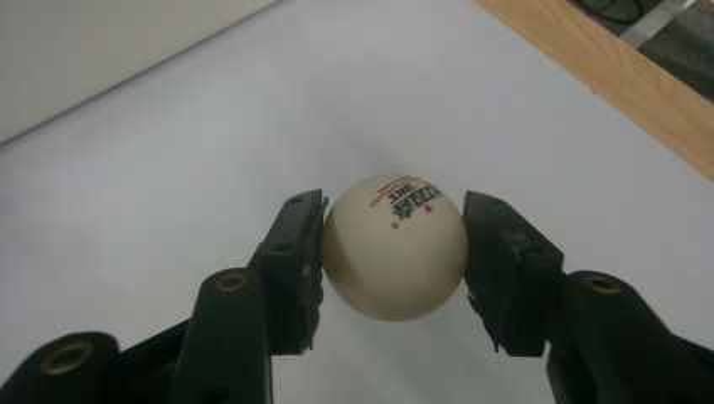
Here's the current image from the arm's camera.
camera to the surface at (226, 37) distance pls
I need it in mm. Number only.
271
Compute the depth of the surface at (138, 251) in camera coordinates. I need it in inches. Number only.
8.2
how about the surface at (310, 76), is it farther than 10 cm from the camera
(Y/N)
Y
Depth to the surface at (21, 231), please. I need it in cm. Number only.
20.6
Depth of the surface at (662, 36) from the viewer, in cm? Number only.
121.0
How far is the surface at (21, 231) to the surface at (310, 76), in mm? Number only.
199
